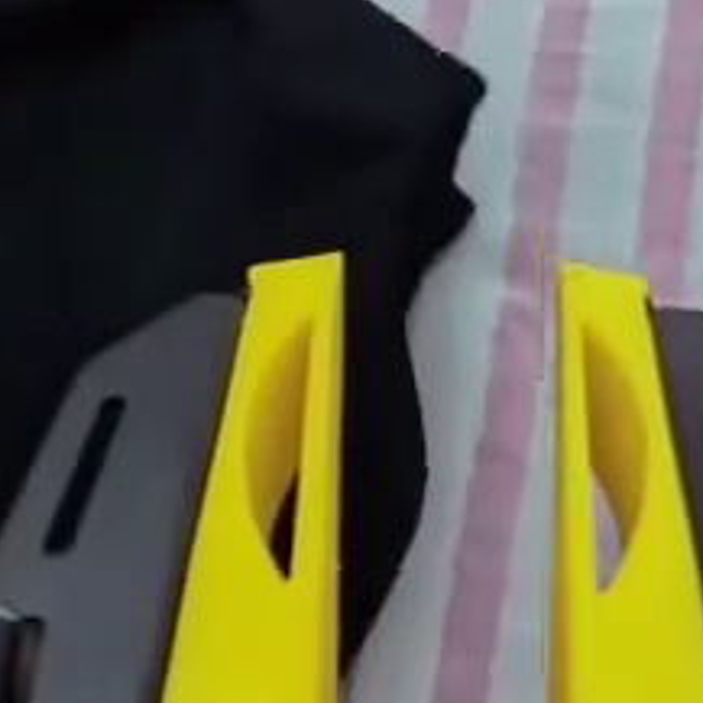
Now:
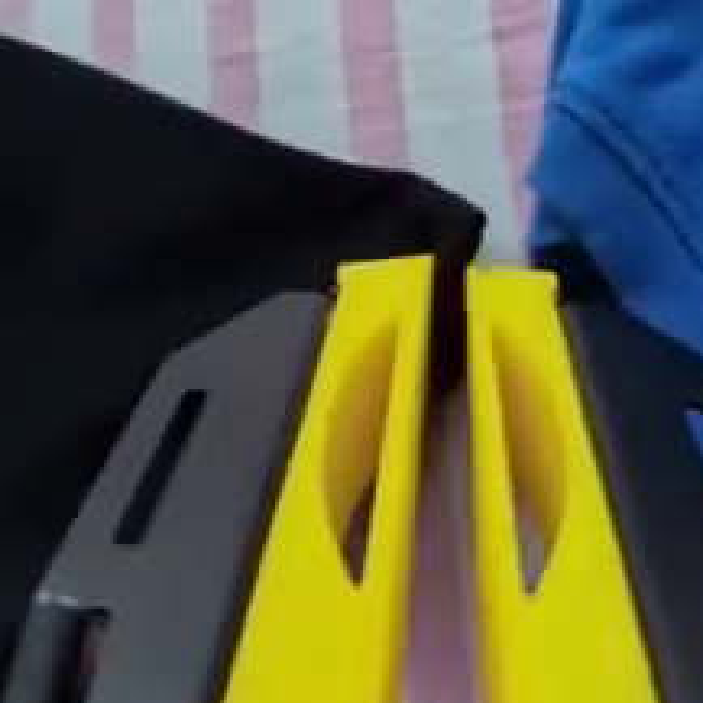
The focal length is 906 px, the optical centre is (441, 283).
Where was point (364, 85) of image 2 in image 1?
[669, 114]
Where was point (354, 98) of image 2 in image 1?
[658, 123]
